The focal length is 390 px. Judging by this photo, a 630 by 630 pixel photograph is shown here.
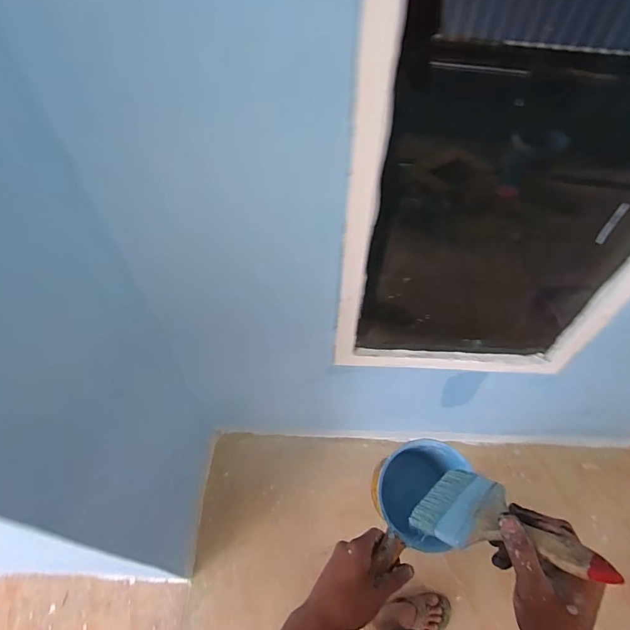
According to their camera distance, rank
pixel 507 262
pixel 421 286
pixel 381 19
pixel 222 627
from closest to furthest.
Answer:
pixel 381 19
pixel 222 627
pixel 507 262
pixel 421 286

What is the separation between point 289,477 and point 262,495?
0.121 m

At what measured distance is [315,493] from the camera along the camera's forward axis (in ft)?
4.812

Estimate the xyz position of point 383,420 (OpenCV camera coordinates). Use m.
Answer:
(0.270, 0.418, 1.551)

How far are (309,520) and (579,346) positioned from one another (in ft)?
3.466

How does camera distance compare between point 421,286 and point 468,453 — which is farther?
point 421,286

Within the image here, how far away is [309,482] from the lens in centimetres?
148.3

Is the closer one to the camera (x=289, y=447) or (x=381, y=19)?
(x=381, y=19)

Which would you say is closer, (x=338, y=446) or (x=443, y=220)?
(x=338, y=446)

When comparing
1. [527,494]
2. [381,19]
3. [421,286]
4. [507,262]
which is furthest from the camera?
[421,286]

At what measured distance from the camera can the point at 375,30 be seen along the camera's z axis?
1.729 ft

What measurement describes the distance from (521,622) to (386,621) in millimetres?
995

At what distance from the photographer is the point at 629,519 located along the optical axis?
138.2 centimetres

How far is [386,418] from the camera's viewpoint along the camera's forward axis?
1547 mm

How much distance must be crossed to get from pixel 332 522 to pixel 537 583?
1188 millimetres

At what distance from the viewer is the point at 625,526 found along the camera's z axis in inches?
54.07

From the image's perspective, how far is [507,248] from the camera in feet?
7.595

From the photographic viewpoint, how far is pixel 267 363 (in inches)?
52.99

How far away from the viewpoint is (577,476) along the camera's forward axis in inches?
57.22

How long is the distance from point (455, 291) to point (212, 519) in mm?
1869

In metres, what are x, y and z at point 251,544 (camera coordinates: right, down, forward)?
(-0.228, 0.823, 1.404)

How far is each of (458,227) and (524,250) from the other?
0.389m

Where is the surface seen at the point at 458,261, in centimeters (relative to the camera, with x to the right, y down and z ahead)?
(89.0, -32.9, 244.1)
